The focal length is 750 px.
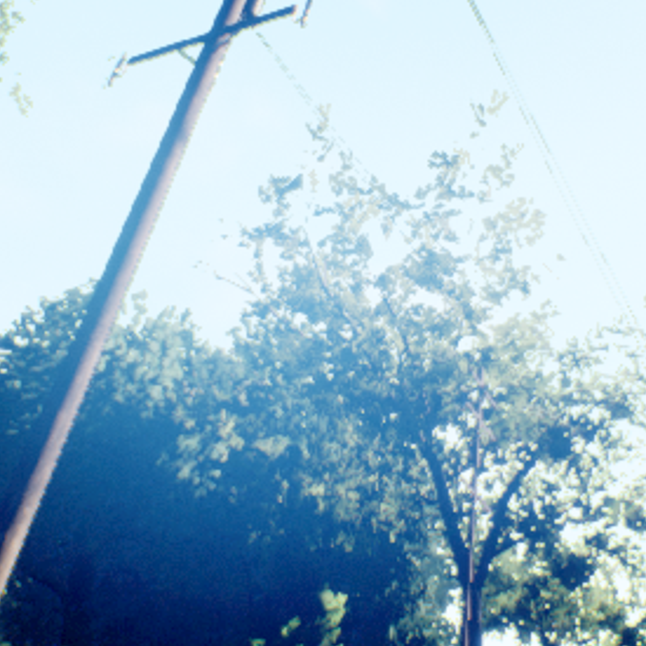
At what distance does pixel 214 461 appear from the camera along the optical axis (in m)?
56.8

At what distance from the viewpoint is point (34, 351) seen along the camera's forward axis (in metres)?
61.9

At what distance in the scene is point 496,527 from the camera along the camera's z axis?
3274cm

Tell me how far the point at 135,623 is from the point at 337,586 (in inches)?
590

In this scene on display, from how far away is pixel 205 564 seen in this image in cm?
5383

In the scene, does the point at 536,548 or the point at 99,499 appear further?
the point at 99,499

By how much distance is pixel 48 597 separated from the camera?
244ft

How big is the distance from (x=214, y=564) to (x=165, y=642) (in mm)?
7414

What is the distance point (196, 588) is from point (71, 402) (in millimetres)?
52013

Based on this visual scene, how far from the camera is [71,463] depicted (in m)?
58.7

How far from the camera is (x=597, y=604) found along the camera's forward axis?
145 ft

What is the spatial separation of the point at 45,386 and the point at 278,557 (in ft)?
70.3

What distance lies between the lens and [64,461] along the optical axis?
55.6 metres

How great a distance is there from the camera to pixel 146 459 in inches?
2185

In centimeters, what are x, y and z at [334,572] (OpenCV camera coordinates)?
(125, 1870, 6009)

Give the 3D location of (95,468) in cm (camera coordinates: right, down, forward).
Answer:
(-1709, 1084, 6115)

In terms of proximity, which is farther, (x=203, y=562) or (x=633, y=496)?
(x=203, y=562)

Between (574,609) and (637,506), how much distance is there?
12.4m

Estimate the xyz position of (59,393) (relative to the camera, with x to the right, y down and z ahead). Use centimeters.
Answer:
(-176, 45, 540)

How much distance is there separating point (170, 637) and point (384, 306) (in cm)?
3803

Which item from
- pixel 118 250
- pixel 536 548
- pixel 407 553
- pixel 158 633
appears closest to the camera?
pixel 118 250

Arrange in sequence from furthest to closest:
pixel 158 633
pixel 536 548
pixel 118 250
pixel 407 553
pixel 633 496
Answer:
pixel 407 553 → pixel 158 633 → pixel 633 496 → pixel 536 548 → pixel 118 250
